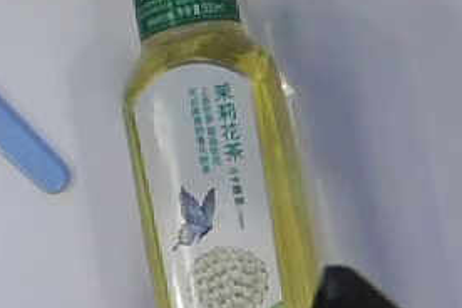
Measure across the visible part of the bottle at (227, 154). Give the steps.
Physical span ~ 6.0 cm
Endpoints: (134, 170), (295, 144)
Apparent span = sqrt((295 - 134)**2 + (170 - 144)**2) = 163 px
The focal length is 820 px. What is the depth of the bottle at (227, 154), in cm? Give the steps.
Depth = focal length * physical span / apparent span = 820 * 6.0 / 163 = 30.2 cm
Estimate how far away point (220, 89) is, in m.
0.291
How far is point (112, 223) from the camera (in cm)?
35.8
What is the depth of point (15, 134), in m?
0.369
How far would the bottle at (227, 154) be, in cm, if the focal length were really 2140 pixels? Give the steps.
Depth = focal length * physical span / apparent span = 2140 * 6.0 / 163 = 78.8 cm
